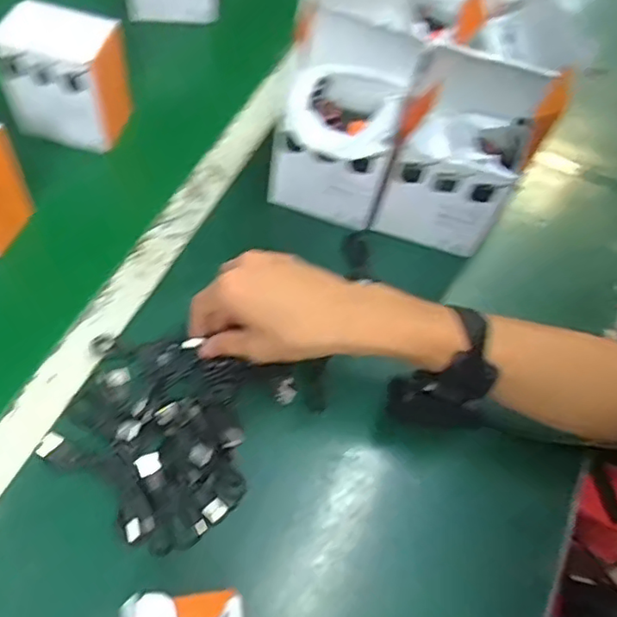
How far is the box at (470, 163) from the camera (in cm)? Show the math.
Opposite edges: (497, 57), (441, 251)
Real size ~ 18.0 cm
Apparent size = sqrt((497 - 441)**2 + (251 - 57)**2) = 202 px
Focal length ~ 610 px
Depth = focal length * real size / apparent size = 610 * 18.0 / 202 = 54.4 cm
